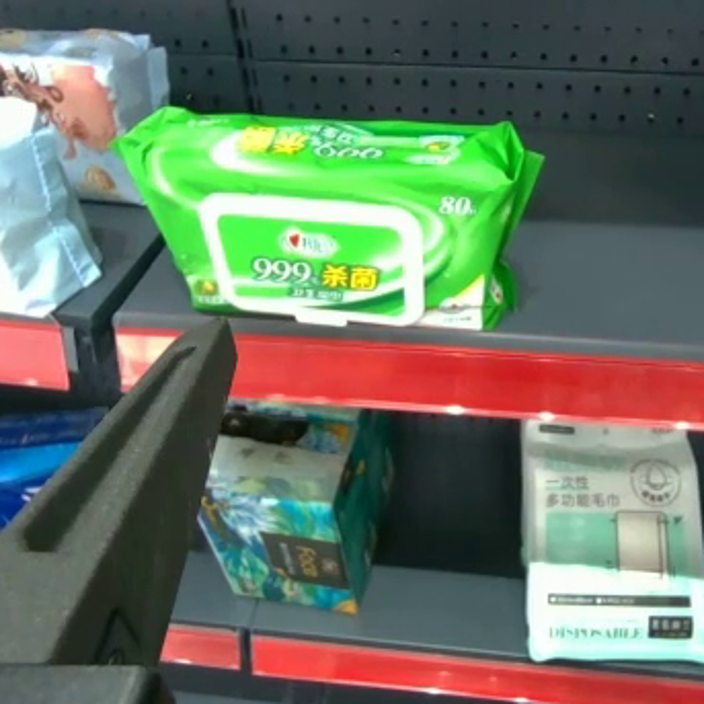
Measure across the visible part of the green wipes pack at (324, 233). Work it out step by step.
Actual size ≈ 10.4 cm
Opposite edges: (321, 321), (329, 120)
Size in pixels = sqrt((329 - 321)^2 + (321 - 120)^2) = 201 px
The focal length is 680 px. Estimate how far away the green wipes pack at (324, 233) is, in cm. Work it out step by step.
Depth = focal length * actual size / size in pixels = 680 * 10.4 / 201 = 35.2 cm
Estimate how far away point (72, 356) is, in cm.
39.5
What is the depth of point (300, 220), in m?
0.334
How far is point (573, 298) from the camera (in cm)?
41.2
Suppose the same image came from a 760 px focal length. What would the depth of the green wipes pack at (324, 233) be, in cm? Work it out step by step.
Depth = focal length * actual size / size in pixels = 760 * 10.4 / 201 = 39.3 cm
